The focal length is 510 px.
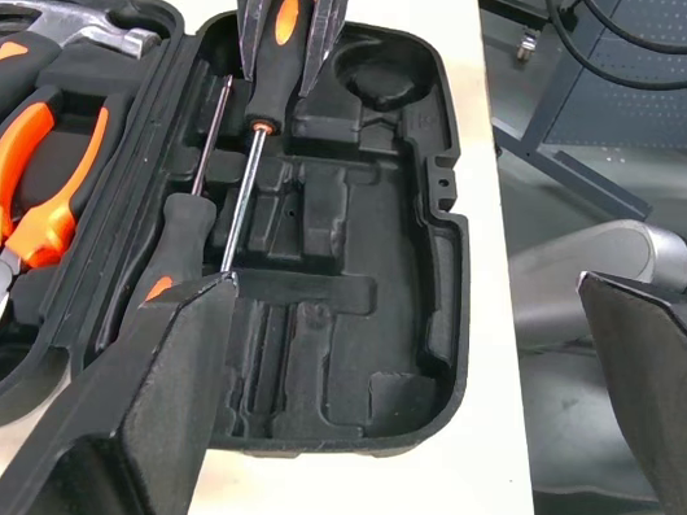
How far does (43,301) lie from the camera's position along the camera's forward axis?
0.610ft

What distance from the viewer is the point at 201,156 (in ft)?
0.781

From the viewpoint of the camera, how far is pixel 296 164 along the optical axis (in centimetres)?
24.4

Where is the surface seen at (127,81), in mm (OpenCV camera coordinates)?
(-107, -88, 260)

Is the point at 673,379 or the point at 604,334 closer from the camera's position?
the point at 673,379

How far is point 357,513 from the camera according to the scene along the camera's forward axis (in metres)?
0.176

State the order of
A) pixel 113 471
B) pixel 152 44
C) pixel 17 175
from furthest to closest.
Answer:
pixel 152 44
pixel 17 175
pixel 113 471

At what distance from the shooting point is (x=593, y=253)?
1.377 ft

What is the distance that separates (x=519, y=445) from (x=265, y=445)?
10.0 centimetres

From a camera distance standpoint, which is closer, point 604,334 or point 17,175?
point 604,334

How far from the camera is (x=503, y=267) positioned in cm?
24.2

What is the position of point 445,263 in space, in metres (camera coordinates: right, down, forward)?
(0.043, 0.003, 0.216)

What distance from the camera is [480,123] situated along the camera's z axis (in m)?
0.301

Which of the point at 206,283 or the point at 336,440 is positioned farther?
the point at 336,440

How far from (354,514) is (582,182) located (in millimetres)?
1213

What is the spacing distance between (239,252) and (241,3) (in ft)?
0.383

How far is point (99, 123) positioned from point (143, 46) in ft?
0.220

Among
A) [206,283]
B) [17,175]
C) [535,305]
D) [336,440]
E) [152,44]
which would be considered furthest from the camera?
[535,305]

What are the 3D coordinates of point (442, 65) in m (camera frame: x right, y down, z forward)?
(0.056, -0.109, 0.289)

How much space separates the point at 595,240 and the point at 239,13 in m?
0.333

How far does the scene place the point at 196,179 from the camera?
23.0cm

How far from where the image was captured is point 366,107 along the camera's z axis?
0.282 m

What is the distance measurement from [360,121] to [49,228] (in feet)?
0.488
